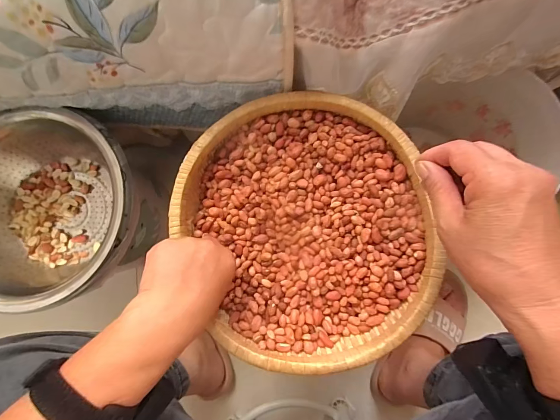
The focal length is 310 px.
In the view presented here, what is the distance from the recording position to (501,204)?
192 mm

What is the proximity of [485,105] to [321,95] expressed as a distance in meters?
0.339

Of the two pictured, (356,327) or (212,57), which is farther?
(356,327)

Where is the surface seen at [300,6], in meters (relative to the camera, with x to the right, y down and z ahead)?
(0.018, -0.186, 0.286)

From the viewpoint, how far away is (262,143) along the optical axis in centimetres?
36.6

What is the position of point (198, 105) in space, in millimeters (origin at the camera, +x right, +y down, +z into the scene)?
(-108, -139, 415)

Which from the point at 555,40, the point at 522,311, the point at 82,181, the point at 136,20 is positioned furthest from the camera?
the point at 82,181

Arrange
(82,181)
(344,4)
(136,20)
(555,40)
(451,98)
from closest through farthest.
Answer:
(136,20)
(344,4)
(555,40)
(82,181)
(451,98)

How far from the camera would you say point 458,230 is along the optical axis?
0.693 feet

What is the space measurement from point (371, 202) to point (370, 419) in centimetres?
46.5

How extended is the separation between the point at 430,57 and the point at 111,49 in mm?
320

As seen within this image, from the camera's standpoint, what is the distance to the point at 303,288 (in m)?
0.345

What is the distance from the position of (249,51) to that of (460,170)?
0.227 metres

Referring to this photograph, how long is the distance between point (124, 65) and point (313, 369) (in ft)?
1.177

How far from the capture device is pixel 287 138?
37.7 centimetres

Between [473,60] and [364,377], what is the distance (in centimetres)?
56.2

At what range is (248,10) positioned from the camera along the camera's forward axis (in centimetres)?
28.5

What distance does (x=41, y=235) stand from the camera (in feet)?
1.552

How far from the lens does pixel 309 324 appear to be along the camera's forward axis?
343 millimetres

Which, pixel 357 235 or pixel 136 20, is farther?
pixel 357 235

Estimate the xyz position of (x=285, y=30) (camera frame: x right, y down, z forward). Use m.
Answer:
(0.005, -0.171, 0.298)

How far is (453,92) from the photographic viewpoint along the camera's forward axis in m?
0.543

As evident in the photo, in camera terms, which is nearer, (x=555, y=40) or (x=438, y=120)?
(x=555, y=40)
